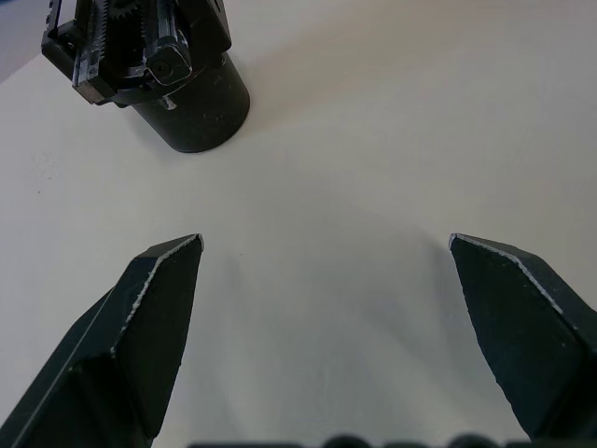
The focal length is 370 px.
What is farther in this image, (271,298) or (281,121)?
(281,121)

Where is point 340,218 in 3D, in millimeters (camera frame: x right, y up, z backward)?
(16, 1, -141)

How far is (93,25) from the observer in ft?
0.39

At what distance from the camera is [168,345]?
7.5 cm

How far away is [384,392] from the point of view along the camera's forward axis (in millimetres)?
111

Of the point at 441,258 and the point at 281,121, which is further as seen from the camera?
the point at 281,121

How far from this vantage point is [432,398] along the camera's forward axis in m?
0.11

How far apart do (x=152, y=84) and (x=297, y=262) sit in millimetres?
81

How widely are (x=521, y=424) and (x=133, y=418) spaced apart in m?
0.07

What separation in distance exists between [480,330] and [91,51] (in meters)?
0.14

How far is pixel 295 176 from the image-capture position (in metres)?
0.16

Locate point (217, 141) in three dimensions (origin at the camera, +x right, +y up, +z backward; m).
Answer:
(-0.040, 0.040, -0.186)

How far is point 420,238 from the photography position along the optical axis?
0.13 metres

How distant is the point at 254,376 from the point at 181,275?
5.8cm

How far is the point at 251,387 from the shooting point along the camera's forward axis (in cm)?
12.4

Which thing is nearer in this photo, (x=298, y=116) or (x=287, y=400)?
(x=287, y=400)

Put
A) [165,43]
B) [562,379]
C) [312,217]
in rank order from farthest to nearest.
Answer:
[312,217] > [165,43] > [562,379]

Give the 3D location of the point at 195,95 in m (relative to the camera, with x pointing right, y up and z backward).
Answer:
(-0.044, 0.054, -0.158)

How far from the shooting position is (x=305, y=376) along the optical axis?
121mm

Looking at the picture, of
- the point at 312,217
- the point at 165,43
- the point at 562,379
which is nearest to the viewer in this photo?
the point at 562,379

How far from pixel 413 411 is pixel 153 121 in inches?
6.22

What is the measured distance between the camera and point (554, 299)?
0.213 feet

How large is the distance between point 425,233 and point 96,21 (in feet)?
0.43
